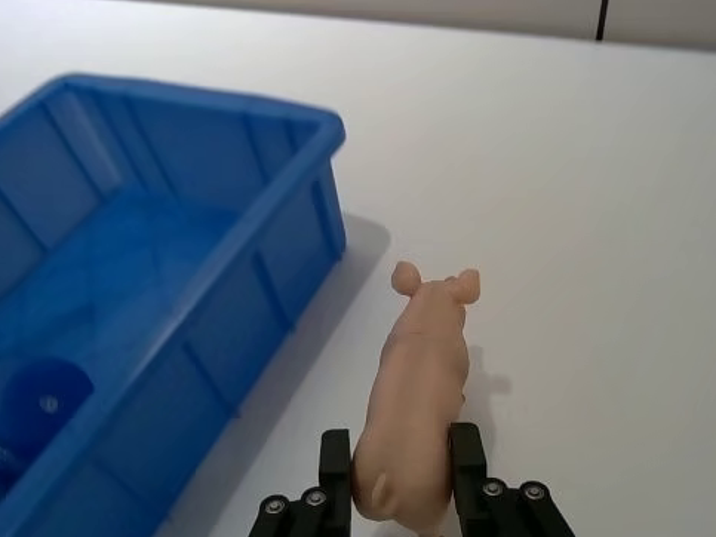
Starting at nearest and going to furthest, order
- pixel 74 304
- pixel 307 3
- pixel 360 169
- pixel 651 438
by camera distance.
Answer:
pixel 651 438, pixel 74 304, pixel 360 169, pixel 307 3

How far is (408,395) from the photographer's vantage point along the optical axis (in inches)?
6.66

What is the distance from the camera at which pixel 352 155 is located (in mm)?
363

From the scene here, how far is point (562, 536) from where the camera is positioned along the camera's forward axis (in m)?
0.13

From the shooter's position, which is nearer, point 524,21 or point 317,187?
point 317,187

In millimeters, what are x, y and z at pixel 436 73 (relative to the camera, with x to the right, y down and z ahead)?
(55, -135, 410)

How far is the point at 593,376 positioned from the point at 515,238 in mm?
88

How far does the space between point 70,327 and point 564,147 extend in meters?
0.28

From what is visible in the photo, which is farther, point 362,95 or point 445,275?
point 362,95

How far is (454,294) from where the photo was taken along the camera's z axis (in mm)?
196

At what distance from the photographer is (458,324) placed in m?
0.19

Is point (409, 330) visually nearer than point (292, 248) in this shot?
Yes

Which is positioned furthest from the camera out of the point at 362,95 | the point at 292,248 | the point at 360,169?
the point at 362,95

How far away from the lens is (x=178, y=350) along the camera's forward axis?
0.20 metres

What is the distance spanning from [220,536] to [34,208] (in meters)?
0.21

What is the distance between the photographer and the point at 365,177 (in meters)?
0.35

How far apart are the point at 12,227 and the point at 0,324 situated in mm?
50

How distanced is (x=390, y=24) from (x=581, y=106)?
17.8 centimetres

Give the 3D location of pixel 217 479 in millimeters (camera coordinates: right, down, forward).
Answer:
(-56, 84, 229)

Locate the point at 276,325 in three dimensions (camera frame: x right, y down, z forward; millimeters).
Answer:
(-36, 26, 260)

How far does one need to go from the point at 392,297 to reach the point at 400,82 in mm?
192

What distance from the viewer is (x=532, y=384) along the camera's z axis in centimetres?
23.7

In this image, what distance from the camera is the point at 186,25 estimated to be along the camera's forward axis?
1.686 feet
